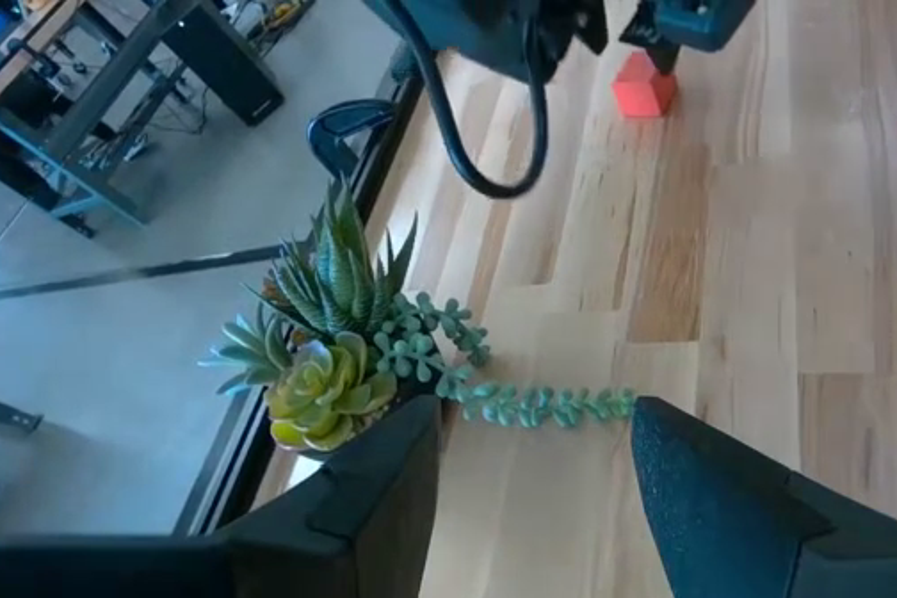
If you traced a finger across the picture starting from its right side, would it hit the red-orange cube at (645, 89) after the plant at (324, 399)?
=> no
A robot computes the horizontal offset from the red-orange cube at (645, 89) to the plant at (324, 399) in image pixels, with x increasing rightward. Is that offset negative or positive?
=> negative
